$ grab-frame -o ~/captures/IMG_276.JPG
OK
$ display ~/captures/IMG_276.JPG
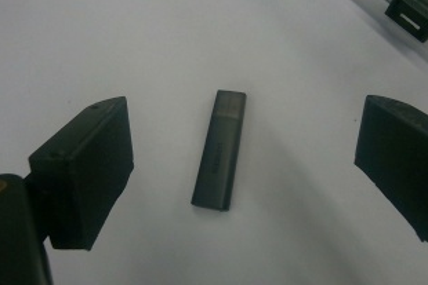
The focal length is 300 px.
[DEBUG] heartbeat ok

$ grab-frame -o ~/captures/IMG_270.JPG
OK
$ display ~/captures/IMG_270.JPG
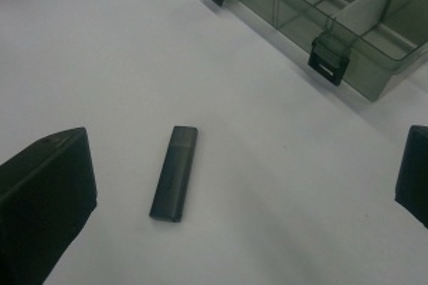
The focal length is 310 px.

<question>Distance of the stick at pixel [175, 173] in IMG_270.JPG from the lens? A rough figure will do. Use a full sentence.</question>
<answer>Measured from the camera, the stick at pixel [175, 173] in IMG_270.JPG is 7 in away.</answer>
